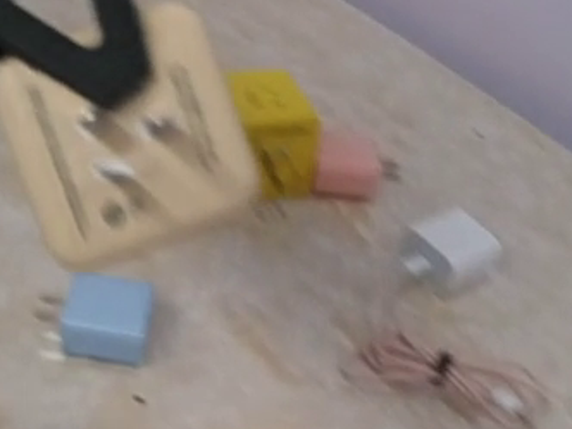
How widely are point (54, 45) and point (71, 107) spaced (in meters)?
0.016

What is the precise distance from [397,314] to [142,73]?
0.317 m

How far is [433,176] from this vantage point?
60.4 centimetres

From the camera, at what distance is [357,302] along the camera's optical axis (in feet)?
1.633

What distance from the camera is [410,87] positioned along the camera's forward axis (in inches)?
27.31

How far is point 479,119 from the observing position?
0.671 meters

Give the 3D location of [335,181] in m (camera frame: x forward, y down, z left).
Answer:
(0.558, -0.021, -0.031)

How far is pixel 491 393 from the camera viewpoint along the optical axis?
458 millimetres

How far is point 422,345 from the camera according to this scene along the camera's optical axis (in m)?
0.476

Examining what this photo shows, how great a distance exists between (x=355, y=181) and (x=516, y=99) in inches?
8.88

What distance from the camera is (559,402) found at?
1.512 feet

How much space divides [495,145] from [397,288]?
18.8cm

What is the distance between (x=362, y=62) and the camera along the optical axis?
0.711 metres

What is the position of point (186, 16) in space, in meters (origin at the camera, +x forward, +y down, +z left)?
(0.214, -0.049, 0.024)

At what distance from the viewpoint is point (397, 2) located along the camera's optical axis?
2.562ft

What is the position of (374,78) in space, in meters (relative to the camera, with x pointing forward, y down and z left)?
(0.696, -0.108, -0.071)

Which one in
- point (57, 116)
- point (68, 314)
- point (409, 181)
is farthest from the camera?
point (409, 181)

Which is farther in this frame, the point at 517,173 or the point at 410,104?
the point at 410,104

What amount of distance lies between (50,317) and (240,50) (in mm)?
319

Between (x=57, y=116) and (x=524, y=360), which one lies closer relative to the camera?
(x=57, y=116)

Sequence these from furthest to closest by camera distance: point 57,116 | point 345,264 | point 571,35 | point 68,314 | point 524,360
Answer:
point 571,35 > point 345,264 > point 524,360 > point 68,314 > point 57,116

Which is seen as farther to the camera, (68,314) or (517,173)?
(517,173)
